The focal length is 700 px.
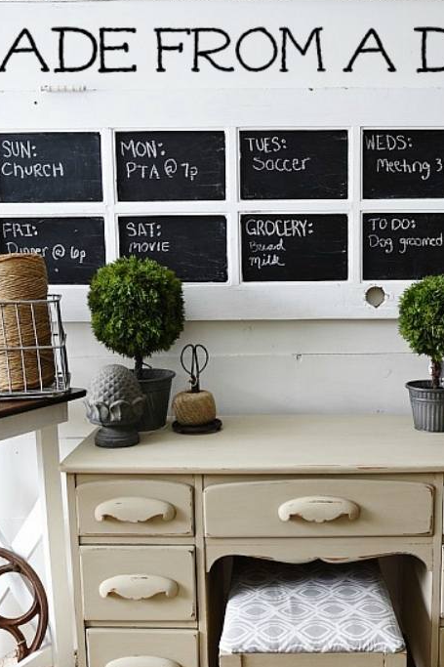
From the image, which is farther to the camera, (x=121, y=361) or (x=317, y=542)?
(x=121, y=361)

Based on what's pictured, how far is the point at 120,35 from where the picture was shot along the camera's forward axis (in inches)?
84.8

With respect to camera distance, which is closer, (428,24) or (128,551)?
(128,551)

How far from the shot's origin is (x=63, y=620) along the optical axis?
76.8 inches

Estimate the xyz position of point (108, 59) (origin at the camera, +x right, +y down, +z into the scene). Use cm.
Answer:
(-33, -80, 216)

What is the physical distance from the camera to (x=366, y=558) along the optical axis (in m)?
1.64

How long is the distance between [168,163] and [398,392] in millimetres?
985

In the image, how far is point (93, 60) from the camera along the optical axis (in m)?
2.17

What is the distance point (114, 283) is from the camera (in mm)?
1906

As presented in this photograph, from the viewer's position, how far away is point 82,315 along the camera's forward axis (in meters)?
2.18

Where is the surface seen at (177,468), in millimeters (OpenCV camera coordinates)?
(-105, 317, 1630)

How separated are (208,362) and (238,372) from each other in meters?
0.10

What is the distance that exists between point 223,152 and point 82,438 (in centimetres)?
99

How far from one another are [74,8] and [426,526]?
1.76 meters

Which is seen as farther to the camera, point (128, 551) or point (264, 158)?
point (264, 158)

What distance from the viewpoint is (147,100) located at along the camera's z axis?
2.14 meters

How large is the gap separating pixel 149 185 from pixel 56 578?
3.84 feet

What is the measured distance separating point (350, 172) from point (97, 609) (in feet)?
4.61

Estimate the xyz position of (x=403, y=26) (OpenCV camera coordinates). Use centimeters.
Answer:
(53, -89, 208)

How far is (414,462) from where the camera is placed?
5.23 feet

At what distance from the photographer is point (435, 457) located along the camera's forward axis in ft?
5.33
